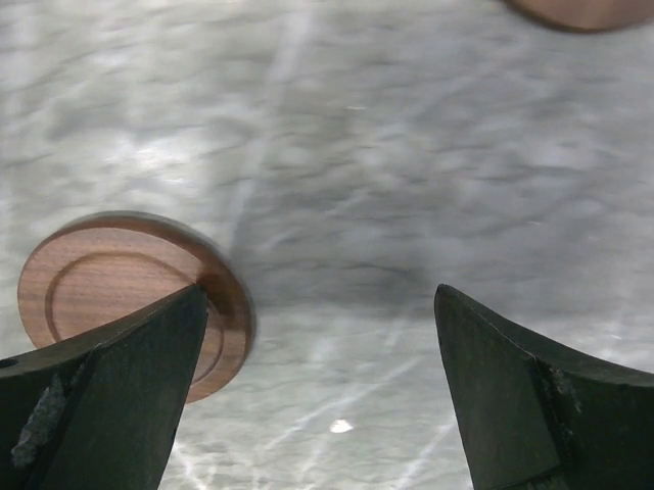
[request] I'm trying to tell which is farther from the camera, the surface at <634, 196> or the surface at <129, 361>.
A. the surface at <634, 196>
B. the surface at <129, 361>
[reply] A
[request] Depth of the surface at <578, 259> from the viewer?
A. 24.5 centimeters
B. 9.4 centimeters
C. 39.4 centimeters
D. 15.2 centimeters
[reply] D
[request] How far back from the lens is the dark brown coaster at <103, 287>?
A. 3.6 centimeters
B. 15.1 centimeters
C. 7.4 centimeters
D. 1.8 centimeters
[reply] B
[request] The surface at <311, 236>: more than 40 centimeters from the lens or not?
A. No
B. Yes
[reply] A
